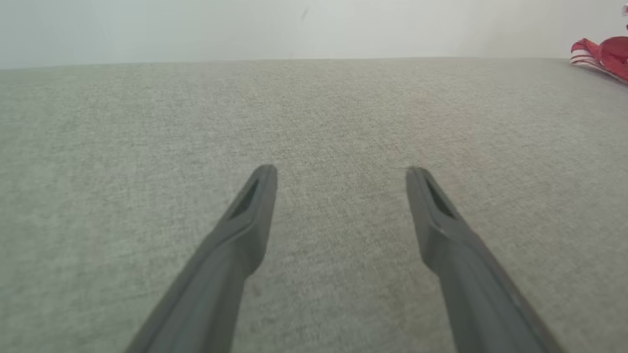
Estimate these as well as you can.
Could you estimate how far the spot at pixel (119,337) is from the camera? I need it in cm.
7.4cm
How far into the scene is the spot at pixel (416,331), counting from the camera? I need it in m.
0.083m
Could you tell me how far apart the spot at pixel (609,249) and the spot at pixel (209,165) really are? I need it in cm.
16.1cm
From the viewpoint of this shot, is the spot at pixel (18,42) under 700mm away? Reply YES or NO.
YES
